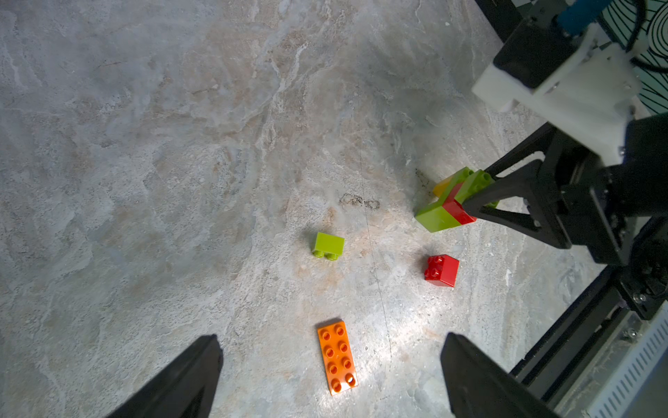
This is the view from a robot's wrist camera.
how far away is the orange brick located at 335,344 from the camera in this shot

10.2 in

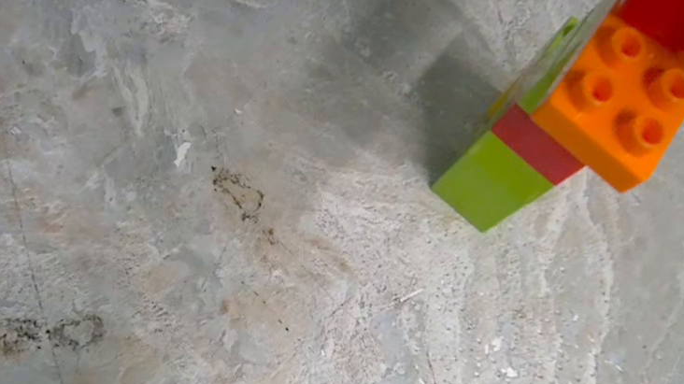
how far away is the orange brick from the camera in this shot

6.6 in

